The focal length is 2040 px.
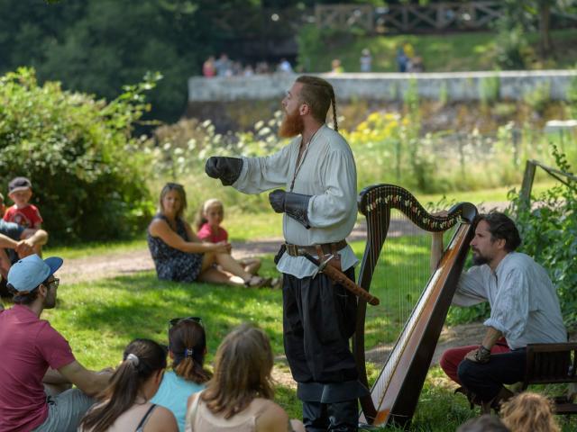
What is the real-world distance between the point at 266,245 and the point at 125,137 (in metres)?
3.64

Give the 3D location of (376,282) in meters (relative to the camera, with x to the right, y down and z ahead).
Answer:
(0.78, 0.59, 18.03)

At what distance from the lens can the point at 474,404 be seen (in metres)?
10.2

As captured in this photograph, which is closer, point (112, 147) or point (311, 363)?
point (311, 363)

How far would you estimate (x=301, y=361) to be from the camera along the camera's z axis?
9486 millimetres

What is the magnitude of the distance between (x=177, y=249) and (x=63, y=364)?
9058 millimetres

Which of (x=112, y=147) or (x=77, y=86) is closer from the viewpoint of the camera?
(x=112, y=147)

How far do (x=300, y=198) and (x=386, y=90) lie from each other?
58052mm

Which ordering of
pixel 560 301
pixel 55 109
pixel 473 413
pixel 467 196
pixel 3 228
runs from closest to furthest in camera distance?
pixel 473 413 → pixel 560 301 → pixel 3 228 → pixel 55 109 → pixel 467 196

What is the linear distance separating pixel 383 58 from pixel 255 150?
1854 inches

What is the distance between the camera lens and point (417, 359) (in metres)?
9.67

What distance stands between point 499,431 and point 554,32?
70.8m

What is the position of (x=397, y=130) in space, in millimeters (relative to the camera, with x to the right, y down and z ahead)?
(1937, -1519, 36289)

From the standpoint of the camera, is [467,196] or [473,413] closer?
[473,413]

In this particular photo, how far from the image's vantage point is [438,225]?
9.39 meters

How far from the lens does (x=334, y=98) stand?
363 inches

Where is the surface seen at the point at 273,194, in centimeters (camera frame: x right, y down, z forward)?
(-7, -9, 903)

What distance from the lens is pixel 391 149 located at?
3378 cm

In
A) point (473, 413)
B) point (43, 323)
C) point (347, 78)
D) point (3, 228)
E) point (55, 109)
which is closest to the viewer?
point (43, 323)

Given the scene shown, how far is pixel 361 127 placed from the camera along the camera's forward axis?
1561 inches

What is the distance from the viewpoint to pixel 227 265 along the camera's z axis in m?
18.2

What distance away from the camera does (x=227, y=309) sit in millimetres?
16449

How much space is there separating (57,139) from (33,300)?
16304mm
